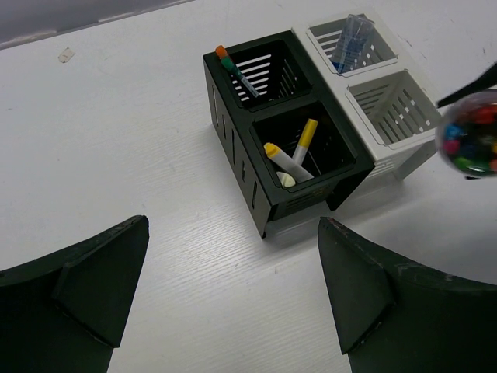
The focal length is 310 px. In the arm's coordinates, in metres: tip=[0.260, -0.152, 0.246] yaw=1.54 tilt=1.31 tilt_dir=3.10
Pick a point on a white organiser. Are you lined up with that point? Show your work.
White organiser: at (385, 96)
Spot straight below the gripper: (231, 285)
Gap right in the picture ~ 0.179 m
Gap up in the picture ~ 0.205 m
Picture right, in the arm's axes = (cos(yaw), sin(yaw)) = (cos(1.54), sin(1.54)) = (0.031, 1.000)
Picture up, in the arm's axes = (-sin(yaw), cos(yaw)) = (-1.000, 0.031)
Move = gap right * picture right + gap up * picture up = 0.179 * (0.031, 1.000) + 0.205 * (-1.000, 0.031) = (-0.199, 0.185) m
New position = tip + move = (0.260, -0.152) + (-0.199, 0.185) = (0.061, 0.033) m
Length of the move = sqrt((-0.199)**2 + 0.185**2) = 0.272 m
Lined up (within 0.02 m)? 0.272 >= 0.02, so no
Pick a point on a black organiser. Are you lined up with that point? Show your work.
Black organiser: at (275, 62)
Spot straight below the gripper: (231, 285)
Gap right in the picture ~ 0.047 m
Gap up in the picture ~ 0.245 m
Picture right, in the arm's axes = (cos(yaw), sin(yaw)) = (cos(1.54), sin(1.54)) = (0.031, 1.000)
Picture up, in the arm's axes = (-sin(yaw), cos(yaw)) = (-1.000, 0.031)
Move = gap right * picture right + gap up * picture up = 0.047 * (0.031, 1.000) + 0.245 * (-1.000, 0.031) = (-0.244, 0.055) m
New position = tip + move = (0.260, -0.152) + (-0.244, 0.055) = (0.016, -0.097) m
Length of the move = sqrt((-0.244)**2 + 0.055**2) = 0.250 m
Lined up (within 0.02 m)? 0.250 >= 0.02, so no
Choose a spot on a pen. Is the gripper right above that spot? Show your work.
Pen: at (227, 61)
Spot straight below the gripper: (231, 285)
Gap right in the picture ~ -0.009 m
Gap up in the picture ~ 0.208 m
Picture right, in the arm's axes = (cos(yaw), sin(yaw)) = (cos(1.54), sin(1.54)) = (0.031, 1.000)
Picture up, in the arm's axes = (-sin(yaw), cos(yaw)) = (-1.000, 0.031)
Move = gap right * picture right + gap up * picture up = -0.009 * (0.031, 1.000) + 0.208 * (-1.000, 0.031) = (-0.208, -0.003) m
New position = tip + move = (0.260, -0.152) + (-0.208, -0.003) = (0.052, -0.155) m
Length of the move = sqrt((-0.208)**2 + (-0.003)**2) = 0.208 m
Lined up (within 0.02 m)? 0.208 >= 0.02, so no
